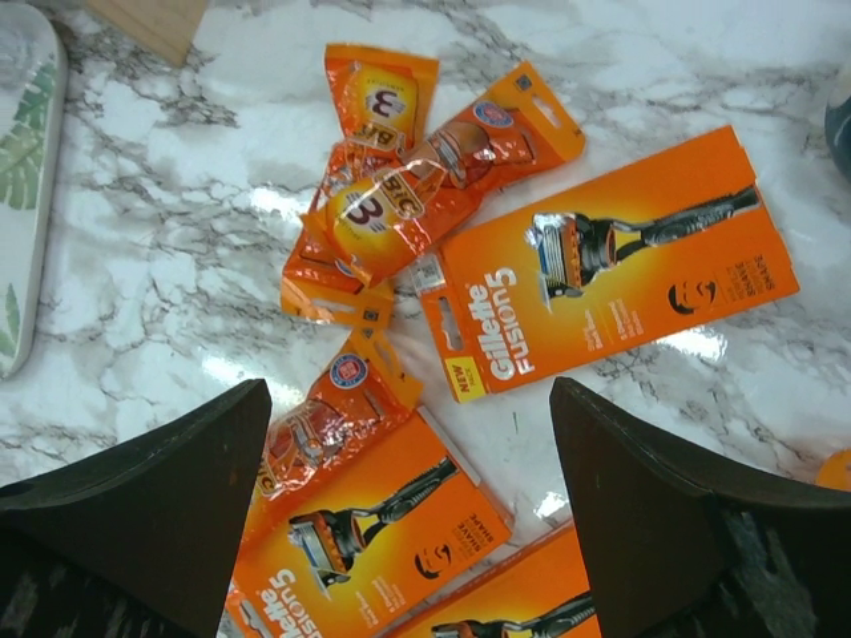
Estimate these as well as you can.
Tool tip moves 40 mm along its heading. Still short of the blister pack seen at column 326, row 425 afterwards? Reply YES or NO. YES
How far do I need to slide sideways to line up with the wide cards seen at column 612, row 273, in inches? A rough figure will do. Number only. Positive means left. -4
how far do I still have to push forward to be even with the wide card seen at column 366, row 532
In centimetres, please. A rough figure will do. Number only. 3
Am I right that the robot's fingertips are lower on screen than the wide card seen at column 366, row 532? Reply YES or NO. NO
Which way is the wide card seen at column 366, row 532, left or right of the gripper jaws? left
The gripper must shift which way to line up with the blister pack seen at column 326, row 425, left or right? left
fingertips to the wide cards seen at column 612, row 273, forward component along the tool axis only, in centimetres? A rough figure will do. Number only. 13
